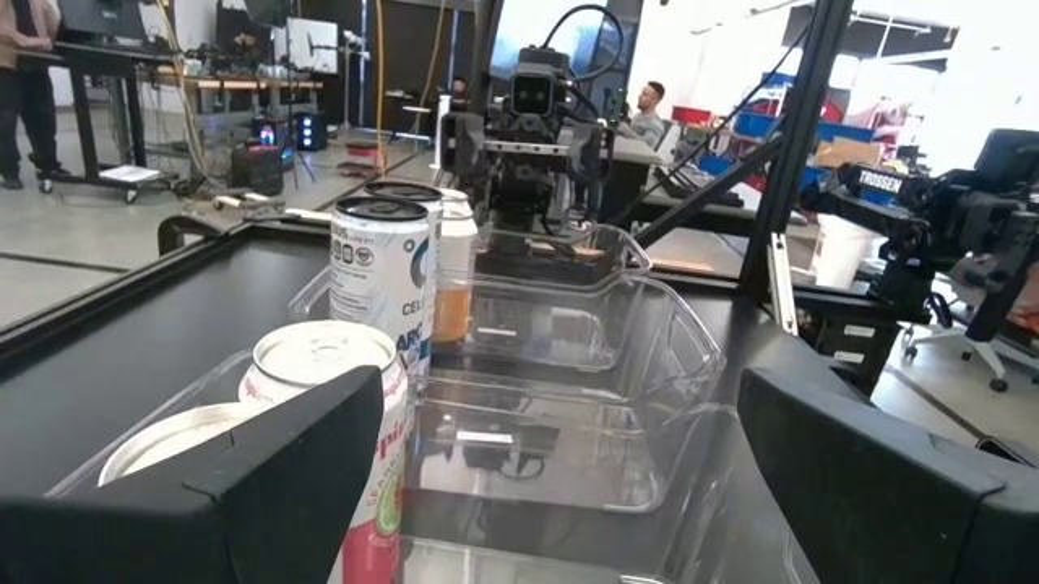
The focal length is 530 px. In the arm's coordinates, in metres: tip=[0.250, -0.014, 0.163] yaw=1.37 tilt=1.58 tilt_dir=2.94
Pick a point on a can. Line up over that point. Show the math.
Can: pixel (380, 226)
Spot straight below the gripper: below the picture
Offset right in the picture ≈ -0.087 m
Offset up in the picture ≈ 0.188 m
Picture right, in the arm's axes = (cos(yaw), sin(yaw)) = (cos(1.37), sin(1.37)) = (0.199, 0.980)
Picture up, in the arm's axes = (-sin(yaw), cos(yaw)) = (-0.980, 0.199)
Move = offset right · picture right + offset up · picture up = -0.087 · (0.199, 0.980) + 0.188 · (-0.980, 0.199) = (-0.202, -0.048) m
Goal = tip + move = (0.250, -0.014) + (-0.202, -0.048) = (0.048, -0.062) m
Distance to move = √((-0.202)² + (-0.048)²) = 0.208 m
Already lined up (within 0.02 m)? 0.208 ≥ 0.02, so no
